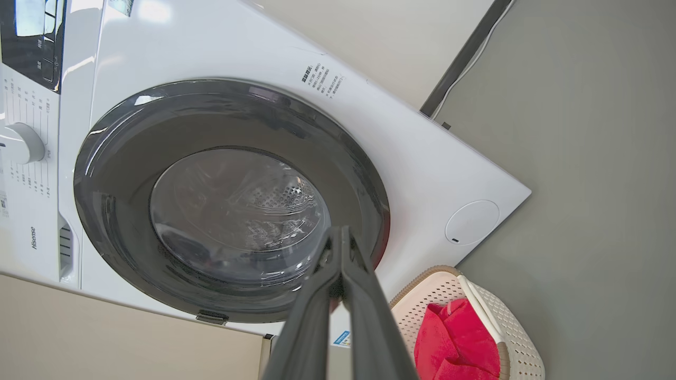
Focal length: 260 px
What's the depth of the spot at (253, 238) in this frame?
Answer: Roughly 18.3 inches.
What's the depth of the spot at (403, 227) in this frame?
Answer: Roughly 17.0 inches.
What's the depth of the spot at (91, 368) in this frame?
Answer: Roughly 29.6 inches.
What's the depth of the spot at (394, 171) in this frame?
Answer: Roughly 14.8 inches.
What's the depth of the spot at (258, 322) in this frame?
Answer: Roughly 20.6 inches.
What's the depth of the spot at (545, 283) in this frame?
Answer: Roughly 15.2 inches.
